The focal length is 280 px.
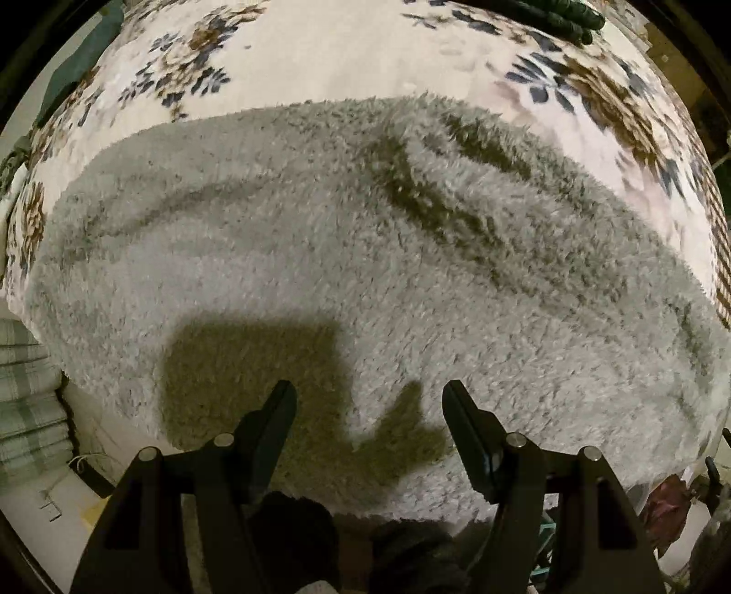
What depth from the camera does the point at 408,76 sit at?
0.714 ft

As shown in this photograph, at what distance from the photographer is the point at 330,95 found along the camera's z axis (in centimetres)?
21.5

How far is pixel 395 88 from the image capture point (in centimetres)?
21.6

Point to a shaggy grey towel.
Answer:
(366, 256)

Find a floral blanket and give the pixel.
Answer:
(319,50)
